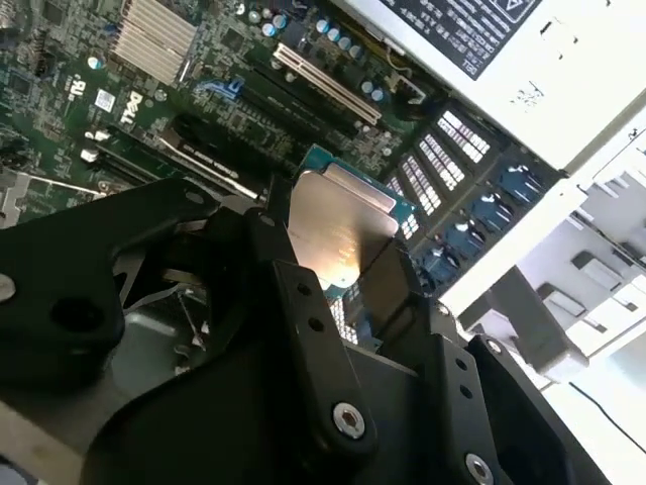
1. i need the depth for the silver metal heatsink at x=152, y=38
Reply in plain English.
Relative to the camera, the silver metal heatsink at x=152, y=38 sits at a depth of 0.265 m.
